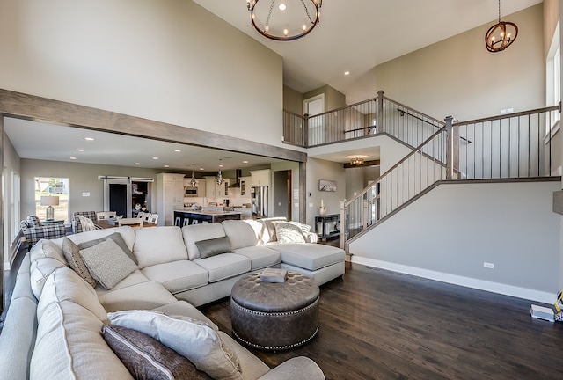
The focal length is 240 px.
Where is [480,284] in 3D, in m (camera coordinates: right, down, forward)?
(3.12, 1.48, 3.70)

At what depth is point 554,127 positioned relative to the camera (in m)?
3.63

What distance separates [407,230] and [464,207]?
963 mm

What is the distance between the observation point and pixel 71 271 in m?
1.85

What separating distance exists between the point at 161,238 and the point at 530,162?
23.4 feet

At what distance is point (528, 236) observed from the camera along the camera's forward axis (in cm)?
340

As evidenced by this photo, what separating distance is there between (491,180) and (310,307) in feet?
11.6

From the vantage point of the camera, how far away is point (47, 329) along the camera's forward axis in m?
0.96

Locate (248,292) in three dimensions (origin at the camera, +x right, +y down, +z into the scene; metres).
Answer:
(-0.34, 1.05, 2.42)

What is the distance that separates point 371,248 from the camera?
4.84 meters

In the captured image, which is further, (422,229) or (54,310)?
(422,229)

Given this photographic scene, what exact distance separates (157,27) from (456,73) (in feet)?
21.9

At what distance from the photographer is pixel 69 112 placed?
3.26 metres

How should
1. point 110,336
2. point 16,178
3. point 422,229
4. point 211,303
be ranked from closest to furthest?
point 110,336 < point 211,303 < point 422,229 < point 16,178

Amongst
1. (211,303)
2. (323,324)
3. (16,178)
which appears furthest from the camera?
(16,178)

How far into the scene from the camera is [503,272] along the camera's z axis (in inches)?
140

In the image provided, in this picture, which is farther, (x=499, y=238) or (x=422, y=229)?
(x=422, y=229)

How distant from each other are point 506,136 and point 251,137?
5.61m

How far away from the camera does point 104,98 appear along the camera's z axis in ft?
11.8

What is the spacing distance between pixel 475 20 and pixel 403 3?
190cm

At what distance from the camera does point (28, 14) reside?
301cm

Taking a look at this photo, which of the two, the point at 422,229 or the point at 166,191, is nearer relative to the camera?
the point at 422,229

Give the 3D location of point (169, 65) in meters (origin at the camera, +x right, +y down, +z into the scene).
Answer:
(-2.05, -2.27, 4.30)
